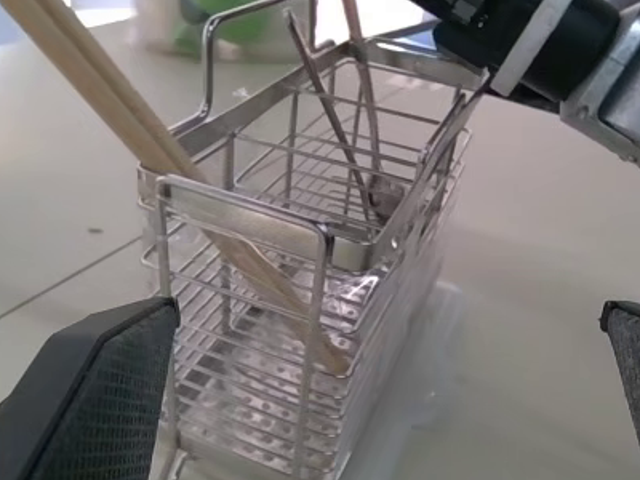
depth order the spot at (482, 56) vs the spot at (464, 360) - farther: spot at (464, 360)
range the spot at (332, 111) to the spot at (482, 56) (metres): 0.075
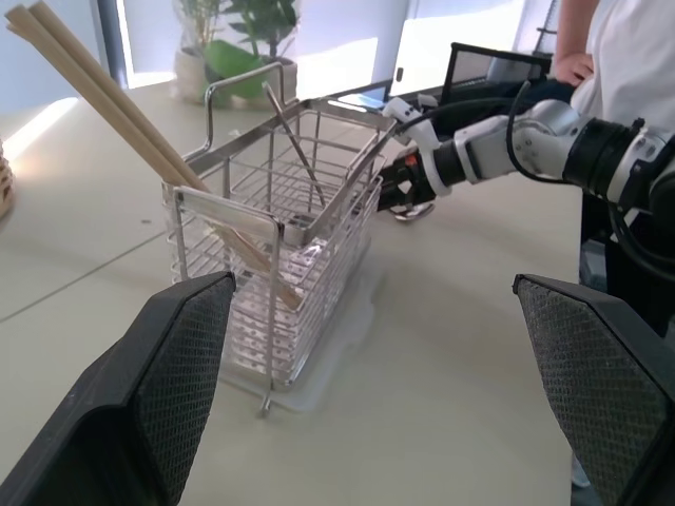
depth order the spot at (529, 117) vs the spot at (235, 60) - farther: spot at (235, 60)
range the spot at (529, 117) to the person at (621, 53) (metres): 0.520
